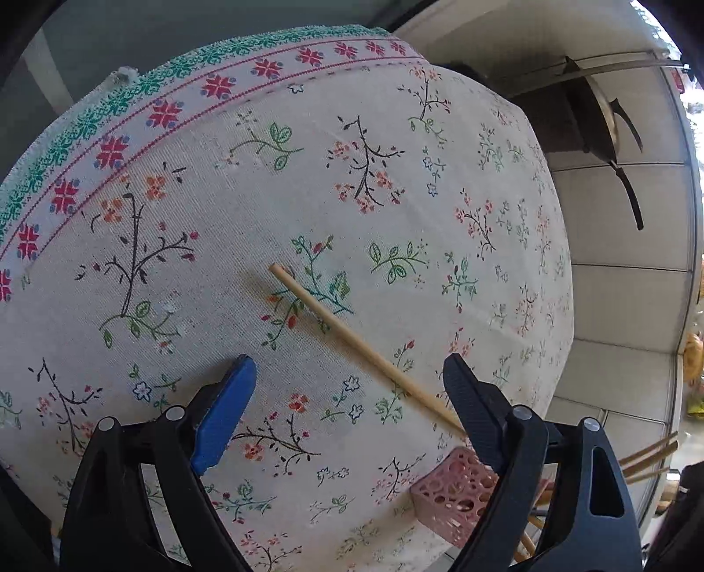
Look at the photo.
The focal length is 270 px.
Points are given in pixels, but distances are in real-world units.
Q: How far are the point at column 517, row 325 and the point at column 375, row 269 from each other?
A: 18.6 centimetres.
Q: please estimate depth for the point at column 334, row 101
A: 12.4 centimetres.
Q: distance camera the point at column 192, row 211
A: 9.6 centimetres.
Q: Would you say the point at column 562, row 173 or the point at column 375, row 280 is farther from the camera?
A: The point at column 562, row 173.
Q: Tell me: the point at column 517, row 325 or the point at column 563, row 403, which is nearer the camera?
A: The point at column 517, row 325.
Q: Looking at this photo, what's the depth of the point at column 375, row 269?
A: 14.7 centimetres.
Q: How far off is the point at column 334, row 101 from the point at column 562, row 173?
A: 109.2 centimetres.
